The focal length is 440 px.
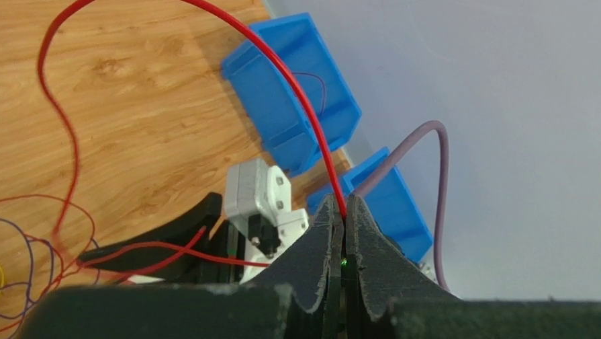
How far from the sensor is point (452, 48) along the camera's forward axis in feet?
2.410

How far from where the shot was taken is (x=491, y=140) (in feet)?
2.480

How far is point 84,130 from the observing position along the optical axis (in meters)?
0.564

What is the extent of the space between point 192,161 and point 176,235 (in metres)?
0.333

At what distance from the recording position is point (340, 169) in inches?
34.08

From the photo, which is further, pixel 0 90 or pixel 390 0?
pixel 390 0

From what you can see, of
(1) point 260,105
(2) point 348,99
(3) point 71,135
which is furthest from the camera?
(2) point 348,99

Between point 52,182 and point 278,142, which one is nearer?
point 52,182

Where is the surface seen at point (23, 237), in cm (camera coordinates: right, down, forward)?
(-28.9, 7.1, 49.1)

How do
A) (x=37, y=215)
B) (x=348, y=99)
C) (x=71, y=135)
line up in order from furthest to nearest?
(x=348, y=99), (x=71, y=135), (x=37, y=215)

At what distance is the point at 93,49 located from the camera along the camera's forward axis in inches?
23.71

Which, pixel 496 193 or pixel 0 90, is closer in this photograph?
pixel 0 90

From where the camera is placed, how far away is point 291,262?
0.292 ft

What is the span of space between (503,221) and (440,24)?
15.30 inches

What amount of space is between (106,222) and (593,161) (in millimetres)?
723

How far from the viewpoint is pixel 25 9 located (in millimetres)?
559

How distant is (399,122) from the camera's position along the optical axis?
85.7cm

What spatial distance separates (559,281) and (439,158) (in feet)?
1.058

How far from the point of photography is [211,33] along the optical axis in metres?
0.747

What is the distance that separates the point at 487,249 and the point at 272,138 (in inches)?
19.12

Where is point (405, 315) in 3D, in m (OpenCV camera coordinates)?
(0.008, 0.011, 0.034)

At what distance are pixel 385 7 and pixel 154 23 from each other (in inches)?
15.70

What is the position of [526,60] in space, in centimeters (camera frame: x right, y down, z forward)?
(36.9, -17.7, 67.0)
